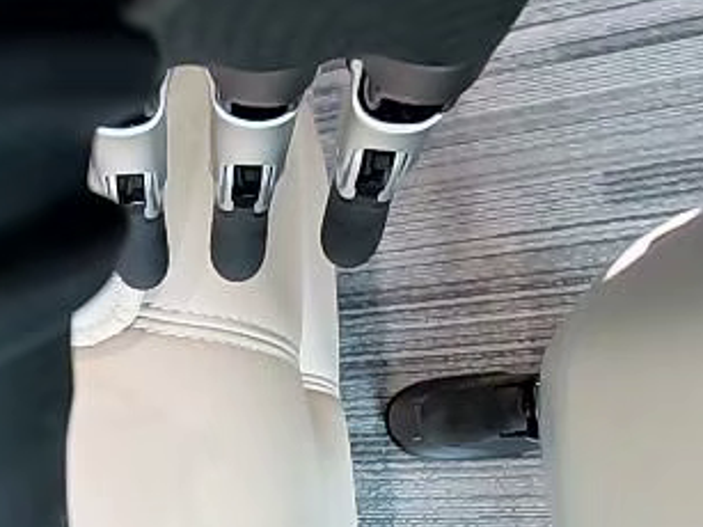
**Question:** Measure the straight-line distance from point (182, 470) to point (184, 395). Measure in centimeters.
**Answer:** approx. 2.9 cm

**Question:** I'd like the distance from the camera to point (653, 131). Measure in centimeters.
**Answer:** approx. 63.5 cm

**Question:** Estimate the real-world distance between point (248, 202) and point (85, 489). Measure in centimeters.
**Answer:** approx. 14.1 cm

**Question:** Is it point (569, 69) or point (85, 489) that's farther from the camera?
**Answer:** point (569, 69)

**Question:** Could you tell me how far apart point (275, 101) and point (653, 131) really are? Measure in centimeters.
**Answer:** approx. 55.2 cm

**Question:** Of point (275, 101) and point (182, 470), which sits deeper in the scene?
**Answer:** point (182, 470)

